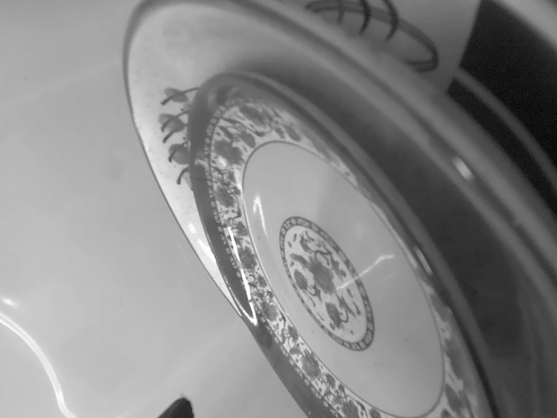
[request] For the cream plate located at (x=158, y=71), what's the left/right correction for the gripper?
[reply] Left 51 mm.
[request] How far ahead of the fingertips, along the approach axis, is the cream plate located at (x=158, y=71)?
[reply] 48 mm.
